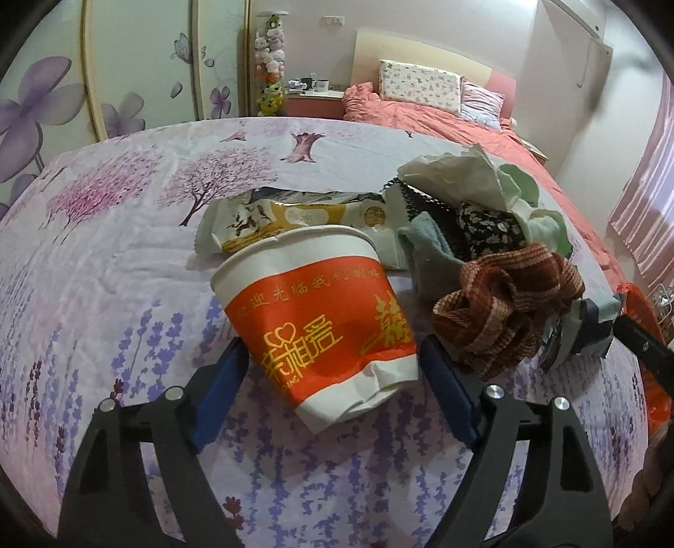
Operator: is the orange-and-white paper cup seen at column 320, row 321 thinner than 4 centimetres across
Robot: Nope
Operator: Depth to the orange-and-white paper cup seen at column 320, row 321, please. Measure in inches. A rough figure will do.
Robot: 4 inches
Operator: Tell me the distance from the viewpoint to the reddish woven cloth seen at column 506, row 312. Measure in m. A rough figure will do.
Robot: 0.08 metres
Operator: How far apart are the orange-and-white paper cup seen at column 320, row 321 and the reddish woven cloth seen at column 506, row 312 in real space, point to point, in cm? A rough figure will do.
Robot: 7 centimetres
